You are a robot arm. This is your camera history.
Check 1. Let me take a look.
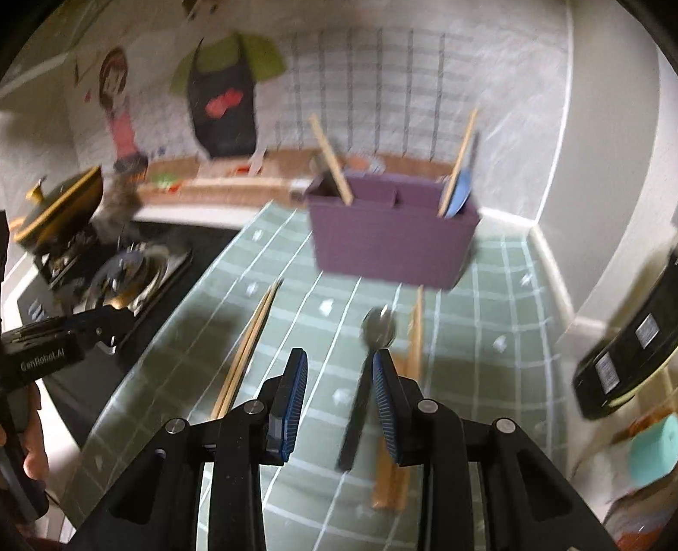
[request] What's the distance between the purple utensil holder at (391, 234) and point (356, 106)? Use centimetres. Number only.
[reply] 20.5
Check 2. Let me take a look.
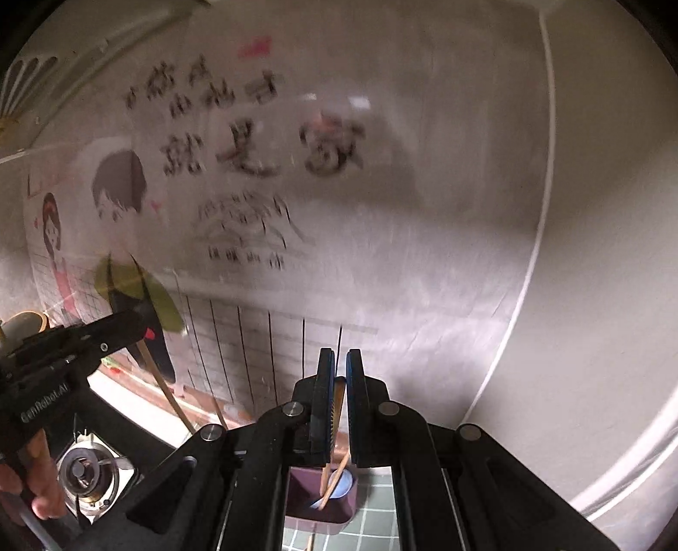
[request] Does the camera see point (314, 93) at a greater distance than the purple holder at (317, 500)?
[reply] no
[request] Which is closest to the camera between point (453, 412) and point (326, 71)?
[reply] point (326, 71)
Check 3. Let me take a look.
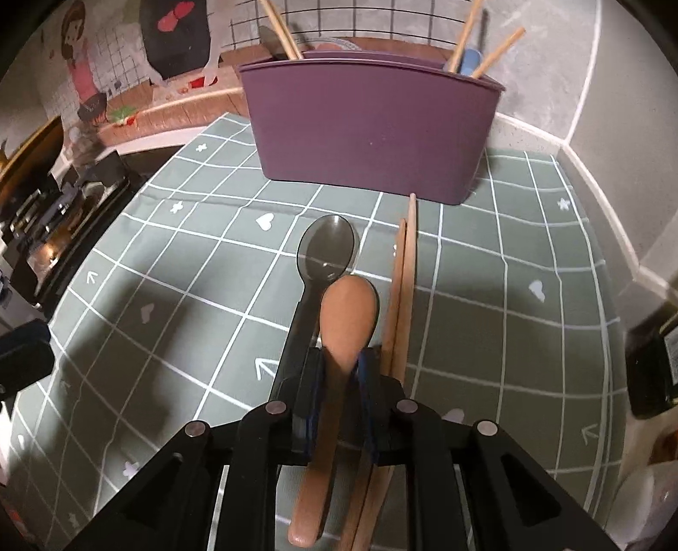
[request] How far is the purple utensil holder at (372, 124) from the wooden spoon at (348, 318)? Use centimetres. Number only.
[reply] 13.0
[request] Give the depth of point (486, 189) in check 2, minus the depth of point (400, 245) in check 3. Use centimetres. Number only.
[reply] 3.3
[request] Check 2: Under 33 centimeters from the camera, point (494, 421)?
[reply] yes
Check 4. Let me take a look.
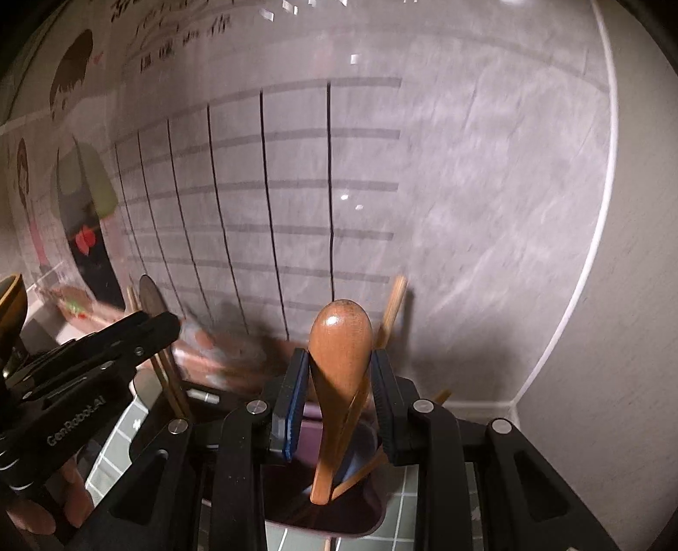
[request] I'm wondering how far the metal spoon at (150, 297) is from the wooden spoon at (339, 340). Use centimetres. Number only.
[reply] 24.2
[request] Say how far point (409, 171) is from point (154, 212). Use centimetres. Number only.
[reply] 20.5
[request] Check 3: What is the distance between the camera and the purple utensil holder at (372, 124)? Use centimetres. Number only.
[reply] 16.0
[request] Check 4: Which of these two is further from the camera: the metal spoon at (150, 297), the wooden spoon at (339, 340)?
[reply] metal spoon
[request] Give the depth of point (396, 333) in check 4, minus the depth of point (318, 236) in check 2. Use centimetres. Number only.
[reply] -5.2
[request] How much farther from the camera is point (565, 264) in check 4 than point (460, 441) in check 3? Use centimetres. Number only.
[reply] 7.2
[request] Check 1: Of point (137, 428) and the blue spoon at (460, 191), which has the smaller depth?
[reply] point (137, 428)
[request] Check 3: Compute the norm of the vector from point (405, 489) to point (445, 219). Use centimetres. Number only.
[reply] 17.9
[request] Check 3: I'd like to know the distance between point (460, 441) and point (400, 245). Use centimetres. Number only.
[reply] 12.5
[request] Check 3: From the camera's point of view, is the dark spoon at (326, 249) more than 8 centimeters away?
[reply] yes
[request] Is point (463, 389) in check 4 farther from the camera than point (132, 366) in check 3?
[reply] yes
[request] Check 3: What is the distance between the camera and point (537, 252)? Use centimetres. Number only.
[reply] 16.3
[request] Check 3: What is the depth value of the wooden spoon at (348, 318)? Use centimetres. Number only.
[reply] 13.0
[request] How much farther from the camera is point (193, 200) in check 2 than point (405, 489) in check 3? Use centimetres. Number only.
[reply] 16.6
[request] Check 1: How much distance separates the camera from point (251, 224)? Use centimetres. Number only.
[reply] 41.0
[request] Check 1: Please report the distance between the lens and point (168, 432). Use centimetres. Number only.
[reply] 5.5
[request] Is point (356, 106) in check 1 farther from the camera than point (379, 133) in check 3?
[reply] yes
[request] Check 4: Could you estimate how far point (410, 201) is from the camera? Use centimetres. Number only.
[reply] 14.4
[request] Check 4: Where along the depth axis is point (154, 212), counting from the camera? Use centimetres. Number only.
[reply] 18.6
